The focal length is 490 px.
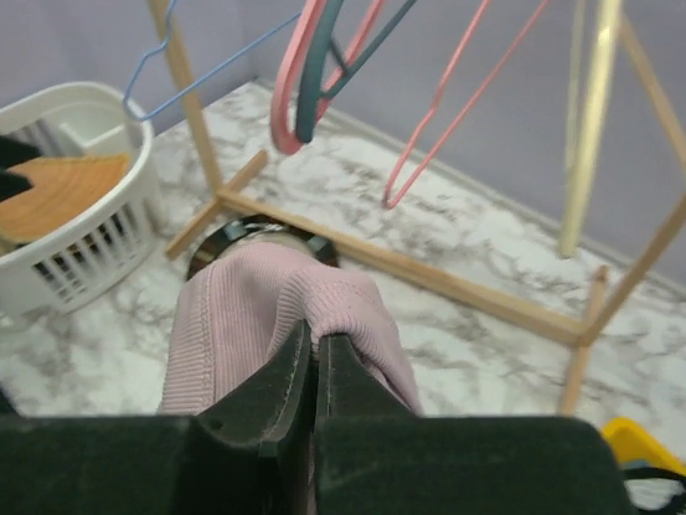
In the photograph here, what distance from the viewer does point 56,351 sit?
66.4 centimetres

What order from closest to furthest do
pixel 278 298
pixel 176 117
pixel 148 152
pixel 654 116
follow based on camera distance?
pixel 278 298, pixel 654 116, pixel 148 152, pixel 176 117

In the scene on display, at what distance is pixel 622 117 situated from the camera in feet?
2.057

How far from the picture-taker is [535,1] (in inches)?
24.29

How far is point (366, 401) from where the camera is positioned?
0.084m

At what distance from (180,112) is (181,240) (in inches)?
15.05

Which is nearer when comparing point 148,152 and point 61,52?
point 148,152

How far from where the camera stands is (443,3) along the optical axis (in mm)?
704

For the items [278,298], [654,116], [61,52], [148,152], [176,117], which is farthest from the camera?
[176,117]

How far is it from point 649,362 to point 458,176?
412 mm

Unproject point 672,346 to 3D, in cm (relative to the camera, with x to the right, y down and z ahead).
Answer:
(43.5, 11.8, 63.5)

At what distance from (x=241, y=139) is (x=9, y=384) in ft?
1.849

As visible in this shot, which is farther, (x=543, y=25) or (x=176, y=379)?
(x=543, y=25)

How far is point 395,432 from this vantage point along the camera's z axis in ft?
0.109

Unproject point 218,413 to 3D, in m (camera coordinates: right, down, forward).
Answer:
(-0.020, 0.026, 0.079)

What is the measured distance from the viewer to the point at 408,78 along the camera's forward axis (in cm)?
82.7

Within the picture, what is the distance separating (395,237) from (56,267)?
18.91 inches

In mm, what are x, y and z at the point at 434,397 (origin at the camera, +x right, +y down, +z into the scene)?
(114, 175, 603)

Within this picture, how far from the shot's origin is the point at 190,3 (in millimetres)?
922

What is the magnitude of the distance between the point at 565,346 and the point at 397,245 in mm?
279

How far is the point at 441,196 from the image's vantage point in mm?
828

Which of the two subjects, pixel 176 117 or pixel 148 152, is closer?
pixel 148 152

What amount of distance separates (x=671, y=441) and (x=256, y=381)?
0.641 metres
